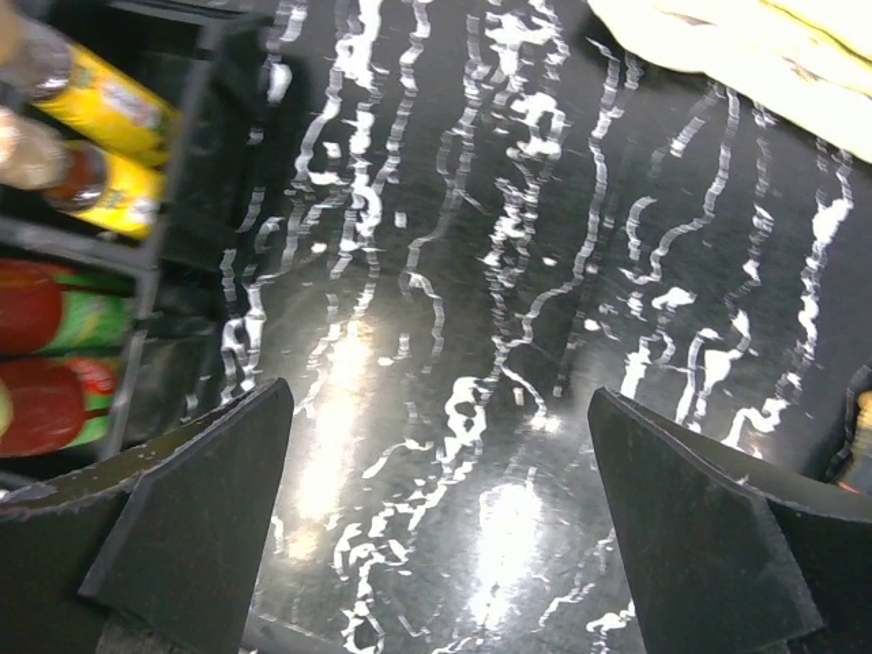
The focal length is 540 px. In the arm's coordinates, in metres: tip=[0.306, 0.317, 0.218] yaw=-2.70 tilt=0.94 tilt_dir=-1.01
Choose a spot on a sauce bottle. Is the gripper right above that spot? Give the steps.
Sauce bottle: at (56, 401)
Where the gripper would land: (491, 381)
Gap right in the picture ≈ -0.220 m
Gap up in the picture ≈ -0.007 m
Picture right, in the arm's axes = (cos(yaw), sin(yaw)) = (cos(-2.70), sin(-2.70)) = (-0.904, -0.427)
Picture up, in the arm's axes = (-sin(yaw), cos(yaw)) = (0.427, -0.904)
Move = gap right × picture right + gap up × picture up = -0.220 × (-0.904, -0.427) + (-0.007) × (0.427, -0.904) = (0.196, 0.100) m
Target = tip + move = (0.306, 0.317) + (0.196, 0.100) = (0.502, 0.417) m
Length of the move = √(0.196² + 0.100²) = 0.220 m
Lined up (within 0.02 m)? 0.220 ≥ 0.02, so no
